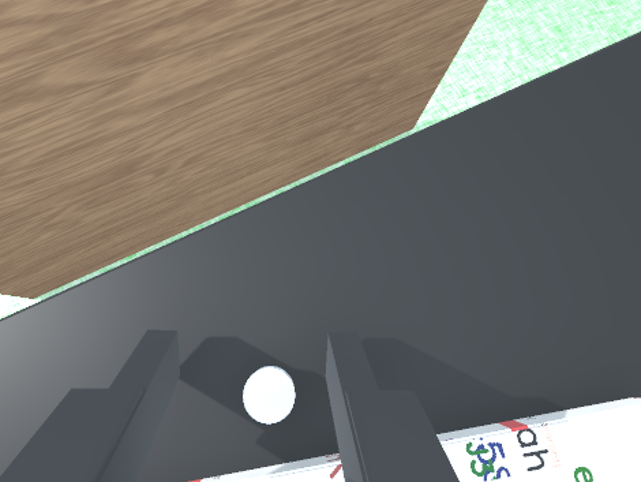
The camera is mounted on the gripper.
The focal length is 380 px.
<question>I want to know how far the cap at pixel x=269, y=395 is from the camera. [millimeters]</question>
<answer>161 millimeters from the camera.</answer>
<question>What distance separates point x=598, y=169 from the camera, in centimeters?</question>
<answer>Its depth is about 21.3 centimeters.</answer>
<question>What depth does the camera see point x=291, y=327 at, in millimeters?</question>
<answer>180 millimeters.</answer>
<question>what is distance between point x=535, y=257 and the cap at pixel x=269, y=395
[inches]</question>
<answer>That's roughly 5.7 inches.</answer>
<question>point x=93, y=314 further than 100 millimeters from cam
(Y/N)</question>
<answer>Y.</answer>
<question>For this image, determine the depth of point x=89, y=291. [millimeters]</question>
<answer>The depth is 177 millimeters.</answer>
